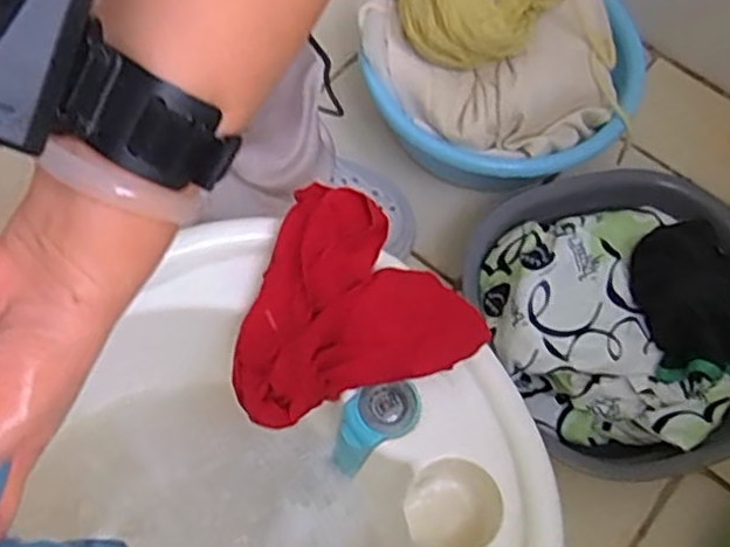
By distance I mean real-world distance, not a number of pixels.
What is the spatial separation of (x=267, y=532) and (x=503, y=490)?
0.222m

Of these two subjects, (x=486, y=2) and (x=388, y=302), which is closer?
(x=388, y=302)

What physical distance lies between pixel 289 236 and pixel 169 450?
0.235 meters

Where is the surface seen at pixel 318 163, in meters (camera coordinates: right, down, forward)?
(-0.050, -0.117, 0.792)

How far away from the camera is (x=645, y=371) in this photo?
0.652m

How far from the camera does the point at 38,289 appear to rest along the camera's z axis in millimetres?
278

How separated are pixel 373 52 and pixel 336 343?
1.238ft

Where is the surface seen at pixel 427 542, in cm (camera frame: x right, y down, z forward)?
(4.9, 21.3, 57.0)

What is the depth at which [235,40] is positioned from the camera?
0.268m

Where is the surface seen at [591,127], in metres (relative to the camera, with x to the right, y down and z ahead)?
(0.245, -0.157, 0.815)

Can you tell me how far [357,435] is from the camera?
0.559 metres

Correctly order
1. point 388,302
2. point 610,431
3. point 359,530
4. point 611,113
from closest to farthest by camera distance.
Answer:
point 388,302
point 359,530
point 610,431
point 611,113

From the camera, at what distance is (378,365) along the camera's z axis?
1.784 ft

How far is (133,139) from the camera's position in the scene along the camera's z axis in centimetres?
26.6

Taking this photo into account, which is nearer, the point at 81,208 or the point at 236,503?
the point at 81,208

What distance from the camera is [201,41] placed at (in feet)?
0.870

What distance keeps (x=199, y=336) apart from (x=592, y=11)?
0.528m

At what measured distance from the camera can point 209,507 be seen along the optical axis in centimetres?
63.7

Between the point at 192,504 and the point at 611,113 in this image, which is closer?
the point at 192,504

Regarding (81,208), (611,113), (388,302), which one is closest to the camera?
(81,208)

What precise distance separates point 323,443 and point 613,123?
0.460 m

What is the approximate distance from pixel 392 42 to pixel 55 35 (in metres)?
0.597

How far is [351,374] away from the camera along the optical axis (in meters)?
0.547
